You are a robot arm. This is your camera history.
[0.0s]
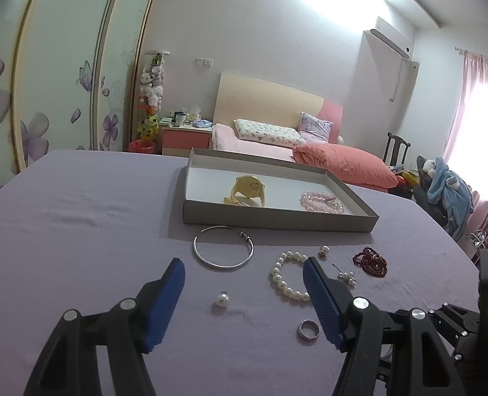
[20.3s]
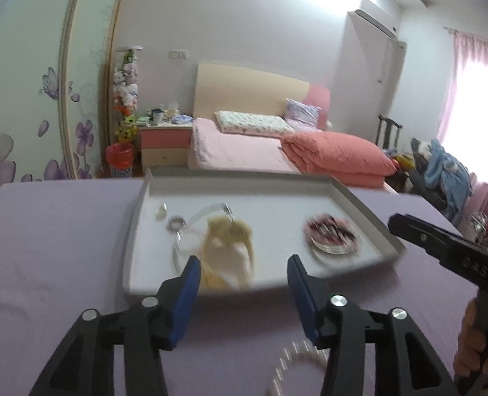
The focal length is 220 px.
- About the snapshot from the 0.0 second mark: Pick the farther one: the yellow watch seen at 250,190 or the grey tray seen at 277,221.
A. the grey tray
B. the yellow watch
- B
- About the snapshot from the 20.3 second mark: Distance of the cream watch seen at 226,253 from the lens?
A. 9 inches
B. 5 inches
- A
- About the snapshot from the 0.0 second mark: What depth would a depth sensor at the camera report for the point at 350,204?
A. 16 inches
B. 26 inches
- A
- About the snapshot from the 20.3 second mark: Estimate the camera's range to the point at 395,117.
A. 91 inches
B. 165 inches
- A
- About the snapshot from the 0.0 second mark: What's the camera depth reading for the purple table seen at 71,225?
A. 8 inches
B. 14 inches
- A
